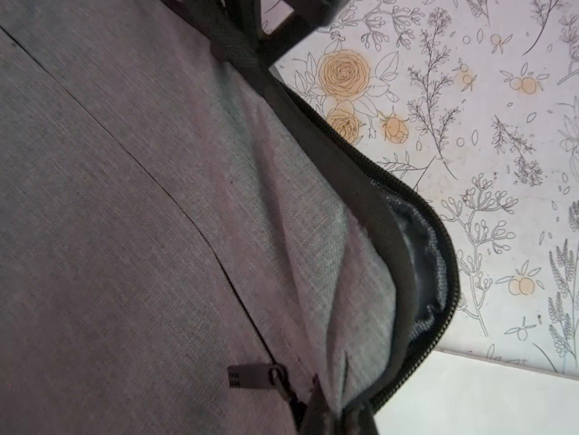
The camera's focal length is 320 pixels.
Of the point at (128, 97) and the point at (223, 313), the more distant from the viewpoint is the point at (128, 97).
The point at (572, 277) lies at roughly 18 cm from the camera.
The point at (325, 116) lies at roughly 22 cm from the camera.
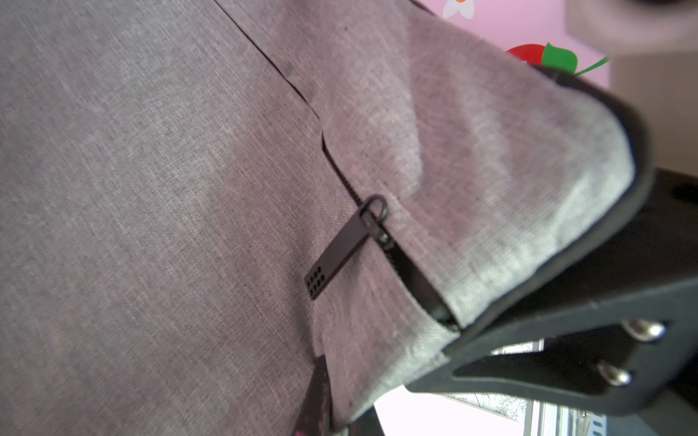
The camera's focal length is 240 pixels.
Of the point at (107, 24) and the point at (545, 397), the more distant from the viewpoint is the point at (107, 24).
The point at (134, 219) lies at roughly 9 cm from the camera.
The point at (421, 359) lies at roughly 7 cm from the camera.
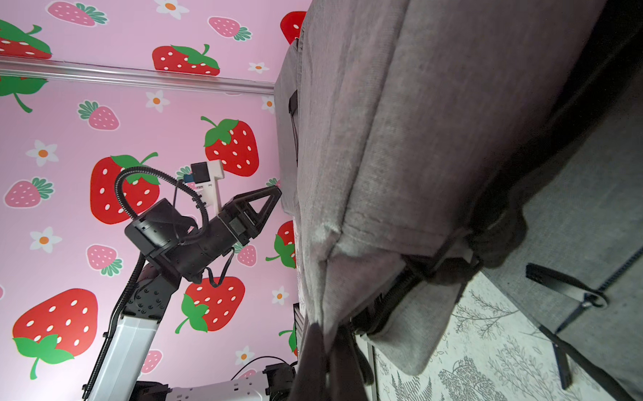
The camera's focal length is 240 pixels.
Of the point at (45, 13) and the point at (345, 335), the more distant from the viewpoint is the point at (45, 13).
The point at (48, 51) lies at roughly 61 cm from the camera.
The point at (237, 3) lies at roughly 51 cm from the camera.
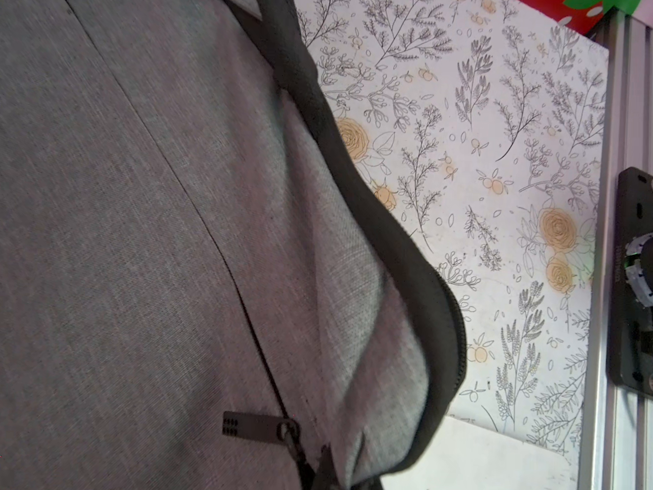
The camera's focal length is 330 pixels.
Of the point at (542, 421) and the point at (642, 198), the more distant from the viewpoint is the point at (642, 198).
The point at (96, 75) lies at roughly 19 cm from the camera.
The point at (466, 286) lies at roughly 24 cm from the camera.
